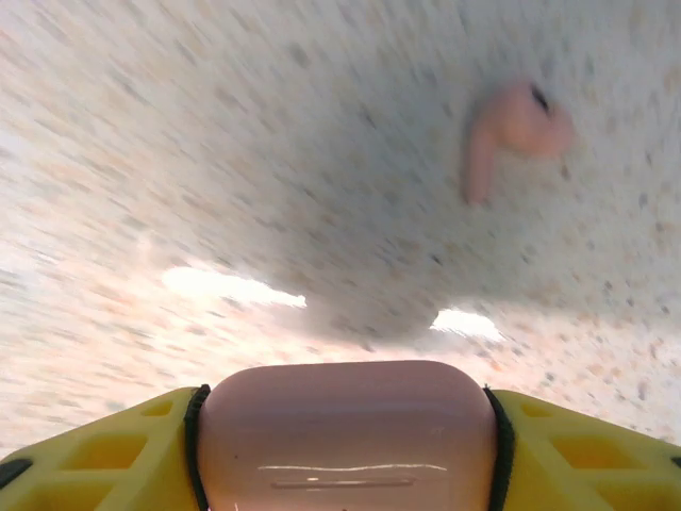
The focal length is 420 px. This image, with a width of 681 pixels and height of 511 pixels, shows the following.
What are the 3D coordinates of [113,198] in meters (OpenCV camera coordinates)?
(-0.070, -0.019, 0.127)

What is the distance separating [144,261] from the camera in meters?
0.132

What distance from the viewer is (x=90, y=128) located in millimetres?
120

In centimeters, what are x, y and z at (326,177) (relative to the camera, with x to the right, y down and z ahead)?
(-0.4, -2.3, 11.7)

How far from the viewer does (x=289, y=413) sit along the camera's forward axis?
76 millimetres

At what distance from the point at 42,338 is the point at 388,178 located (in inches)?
5.25

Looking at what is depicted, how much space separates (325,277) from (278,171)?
0.034 meters

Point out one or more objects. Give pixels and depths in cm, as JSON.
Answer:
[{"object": "salmon-pink charging case", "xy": [346, 437], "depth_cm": 7.4}]

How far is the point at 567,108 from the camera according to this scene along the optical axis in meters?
0.105

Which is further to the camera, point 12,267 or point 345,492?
point 12,267

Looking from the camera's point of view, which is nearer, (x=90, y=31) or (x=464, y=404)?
(x=464, y=404)

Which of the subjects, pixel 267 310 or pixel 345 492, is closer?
pixel 345 492

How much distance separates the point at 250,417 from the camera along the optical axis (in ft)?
0.246

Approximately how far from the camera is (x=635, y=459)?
0.063 metres

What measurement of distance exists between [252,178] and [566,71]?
0.283 ft

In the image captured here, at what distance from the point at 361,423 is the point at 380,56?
0.286ft

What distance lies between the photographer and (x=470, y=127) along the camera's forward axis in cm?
10.8

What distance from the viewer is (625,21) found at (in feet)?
0.320
